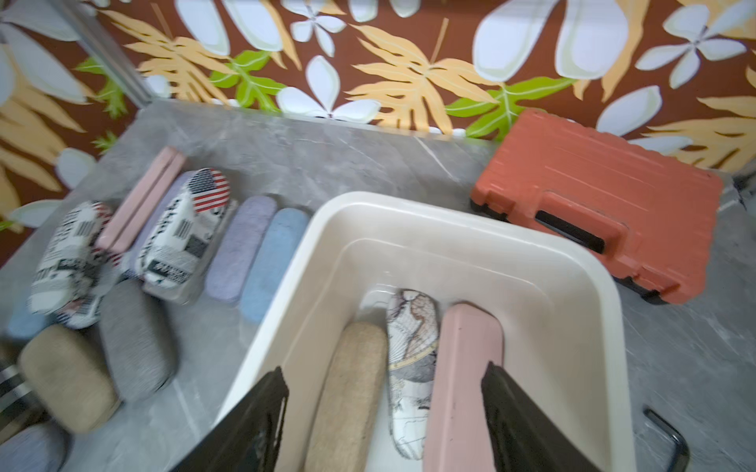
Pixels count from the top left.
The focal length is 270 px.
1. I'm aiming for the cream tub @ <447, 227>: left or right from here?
right
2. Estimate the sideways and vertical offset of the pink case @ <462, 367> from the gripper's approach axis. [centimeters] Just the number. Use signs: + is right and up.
(8.7, -14.7)
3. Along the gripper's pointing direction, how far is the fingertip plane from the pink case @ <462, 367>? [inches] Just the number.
4.9
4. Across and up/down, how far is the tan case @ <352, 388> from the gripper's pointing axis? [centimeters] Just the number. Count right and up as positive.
(-2.6, -16.6)
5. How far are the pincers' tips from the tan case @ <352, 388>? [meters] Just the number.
0.204
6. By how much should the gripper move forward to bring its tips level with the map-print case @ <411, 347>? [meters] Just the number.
0.152
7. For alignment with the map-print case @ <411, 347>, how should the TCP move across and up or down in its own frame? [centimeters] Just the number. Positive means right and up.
(3.7, -14.9)
